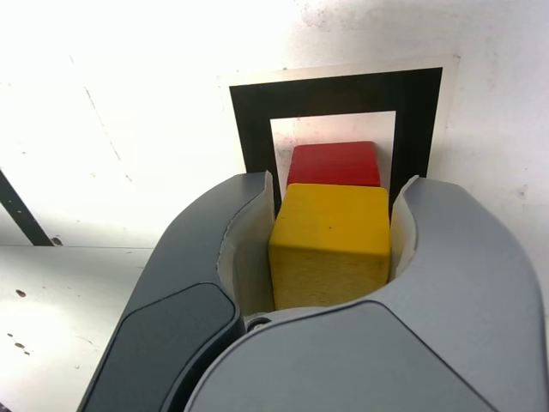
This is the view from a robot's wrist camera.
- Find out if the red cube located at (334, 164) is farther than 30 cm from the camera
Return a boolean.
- false
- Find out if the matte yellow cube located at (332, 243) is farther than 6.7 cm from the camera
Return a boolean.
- true
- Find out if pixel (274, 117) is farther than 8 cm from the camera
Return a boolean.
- true
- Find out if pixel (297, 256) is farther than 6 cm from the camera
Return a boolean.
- true
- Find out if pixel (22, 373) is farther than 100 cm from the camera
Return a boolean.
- false
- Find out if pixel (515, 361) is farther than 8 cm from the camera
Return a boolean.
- false
